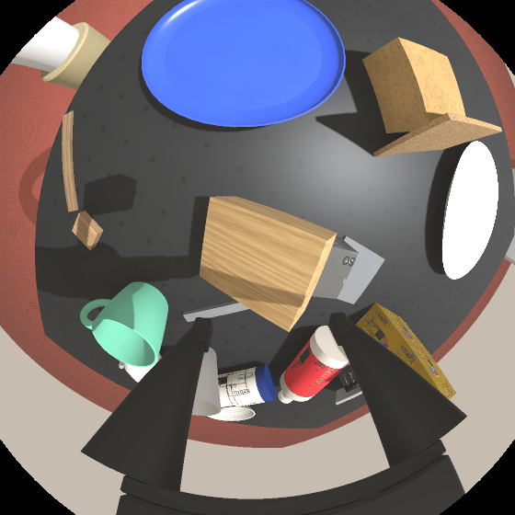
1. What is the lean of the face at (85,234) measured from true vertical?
90°.
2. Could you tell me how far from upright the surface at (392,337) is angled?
0°.
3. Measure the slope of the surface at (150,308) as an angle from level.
84°.
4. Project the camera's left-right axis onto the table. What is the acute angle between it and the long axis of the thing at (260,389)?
20°.
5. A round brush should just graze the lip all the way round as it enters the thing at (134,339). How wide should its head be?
7 cm.
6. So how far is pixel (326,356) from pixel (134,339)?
24 cm.
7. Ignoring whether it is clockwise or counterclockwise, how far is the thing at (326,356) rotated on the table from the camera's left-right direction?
71°.
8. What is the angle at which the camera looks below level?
64°.
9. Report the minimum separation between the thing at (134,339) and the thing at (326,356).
18 cm.
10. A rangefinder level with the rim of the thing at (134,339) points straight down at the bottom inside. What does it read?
7 cm.
